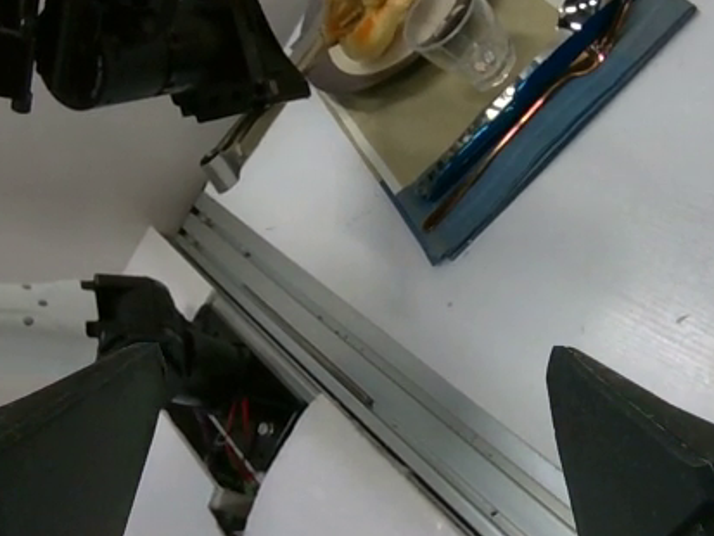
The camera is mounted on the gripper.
- How far forward until the jaws are level with the blue napkin at pixel (x=661, y=12)?
- 332 mm
- Work out how far left or right the blue napkin at pixel (x=661, y=12) is from the claw.
- Right by 187 mm
